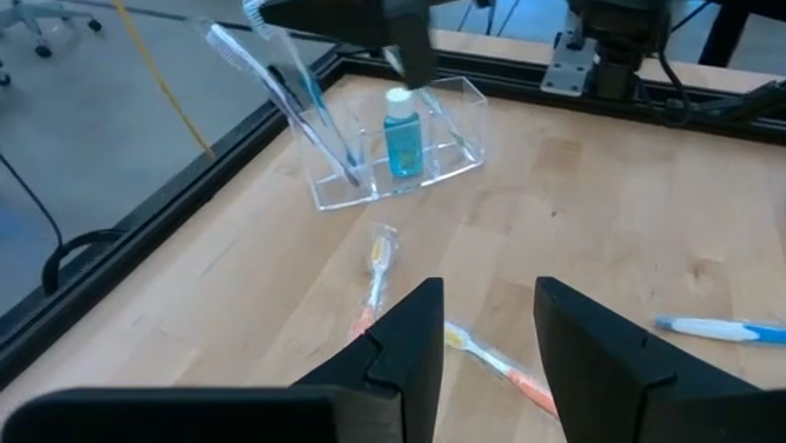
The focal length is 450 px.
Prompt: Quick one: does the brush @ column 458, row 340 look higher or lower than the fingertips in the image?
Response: The brush @ column 458, row 340 is lower in the image.

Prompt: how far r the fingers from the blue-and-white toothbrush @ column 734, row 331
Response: 30.2 cm in a straight line.

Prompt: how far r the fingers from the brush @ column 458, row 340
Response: 23.1 cm in a straight line.

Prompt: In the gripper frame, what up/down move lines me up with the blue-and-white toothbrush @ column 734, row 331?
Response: Move 13.6 cm down.

